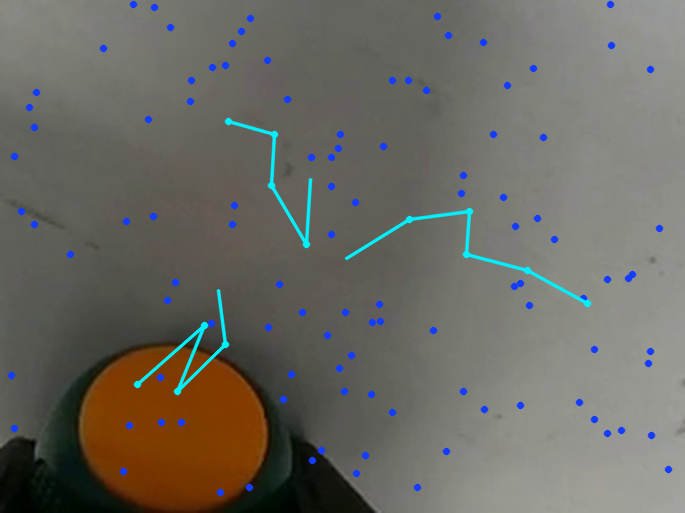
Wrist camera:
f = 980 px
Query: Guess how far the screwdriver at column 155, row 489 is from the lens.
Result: 10.9 centimetres
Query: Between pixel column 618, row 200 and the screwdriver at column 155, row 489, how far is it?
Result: 6.1 centimetres
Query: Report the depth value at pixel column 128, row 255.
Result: 11.8 centimetres
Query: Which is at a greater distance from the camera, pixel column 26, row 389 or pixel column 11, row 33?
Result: pixel column 26, row 389
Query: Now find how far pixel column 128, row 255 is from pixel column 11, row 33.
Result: 3.1 centimetres
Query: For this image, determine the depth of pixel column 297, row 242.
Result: 11.8 centimetres
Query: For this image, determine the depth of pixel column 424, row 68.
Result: 10.3 centimetres
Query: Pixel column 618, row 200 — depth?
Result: 11.4 centimetres
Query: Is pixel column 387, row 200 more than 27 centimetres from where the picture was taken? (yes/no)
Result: no
